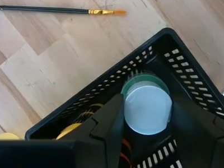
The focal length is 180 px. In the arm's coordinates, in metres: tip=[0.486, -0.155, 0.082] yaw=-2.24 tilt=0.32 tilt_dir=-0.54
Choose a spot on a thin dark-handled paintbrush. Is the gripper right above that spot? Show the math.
Thin dark-handled paintbrush: at (46, 9)
Going straight down, the gripper lands at: (147, 100)
Error right in the picture ≈ -0.108 m
Error up in the picture ≈ 0.083 m
Picture right, in the arm's axes = (cos(yaw), sin(yaw)) = (cos(-2.24), sin(-2.24)) = (-0.620, -0.784)
Picture up, in the arm's axes = (-sin(yaw), cos(yaw)) = (0.784, -0.620)
Move = error right × picture right + error up × picture up = -0.108 × (-0.620, -0.784) + 0.083 × (0.784, -0.620) = (0.132, 0.033) m
New position = tip + move = (0.486, -0.155) + (0.132, 0.033) = (0.618, -0.122) m
Distance to move = √(0.132² + 0.033²) = 0.136 m
Lined up (within 0.02 m)? 0.136 ≥ 0.02, so no
